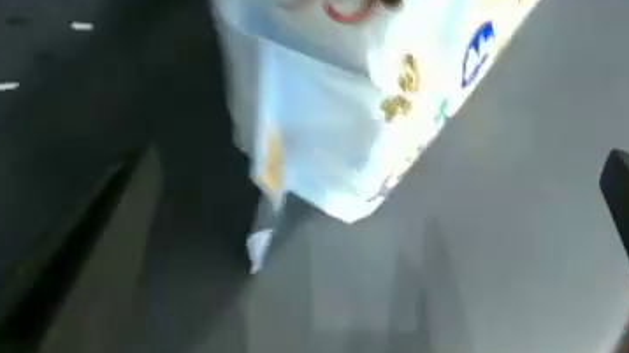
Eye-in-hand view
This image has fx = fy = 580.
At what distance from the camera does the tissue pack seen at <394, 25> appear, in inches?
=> 6.9 inches
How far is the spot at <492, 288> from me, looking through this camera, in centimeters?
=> 23.0 centimeters
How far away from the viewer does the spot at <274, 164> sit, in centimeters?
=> 18.5 centimeters
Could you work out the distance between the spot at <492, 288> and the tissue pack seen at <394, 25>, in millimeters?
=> 116 millimeters
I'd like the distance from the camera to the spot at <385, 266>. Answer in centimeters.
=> 24.2 centimeters
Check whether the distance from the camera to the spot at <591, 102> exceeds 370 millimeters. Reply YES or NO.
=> NO
